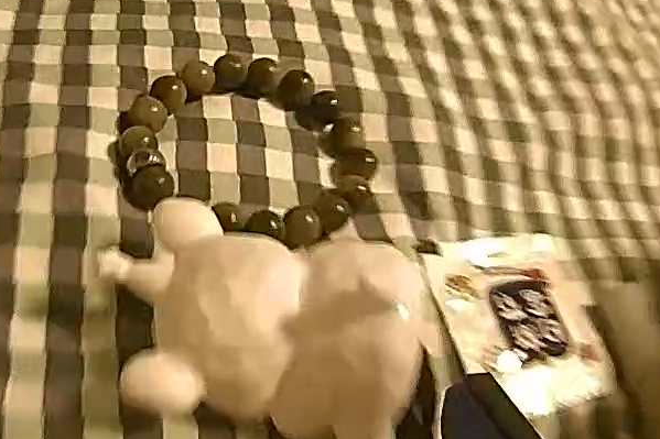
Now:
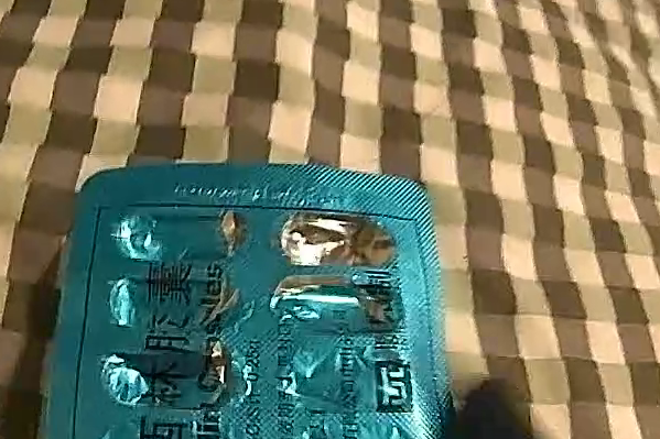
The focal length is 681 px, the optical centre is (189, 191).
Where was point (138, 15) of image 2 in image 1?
out of view
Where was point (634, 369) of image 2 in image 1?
[69, 66]
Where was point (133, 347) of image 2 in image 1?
out of view
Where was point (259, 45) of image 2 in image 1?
out of view
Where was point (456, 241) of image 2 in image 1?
out of view
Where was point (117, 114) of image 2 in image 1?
out of view
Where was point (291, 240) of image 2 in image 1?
out of view
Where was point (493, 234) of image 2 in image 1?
out of view
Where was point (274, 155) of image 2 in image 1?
out of view
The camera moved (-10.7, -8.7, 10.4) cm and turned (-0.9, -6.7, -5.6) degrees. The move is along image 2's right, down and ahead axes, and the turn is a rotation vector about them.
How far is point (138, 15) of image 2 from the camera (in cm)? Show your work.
Same point in image 1: out of view, so can't triangulate
Estimated depth ≈ 15.7 cm
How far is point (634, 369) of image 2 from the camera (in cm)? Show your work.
Same point in image 1: (69, 66)
Lens distortion: too large to triangulate
Estimated depth ≈ 12.2 cm
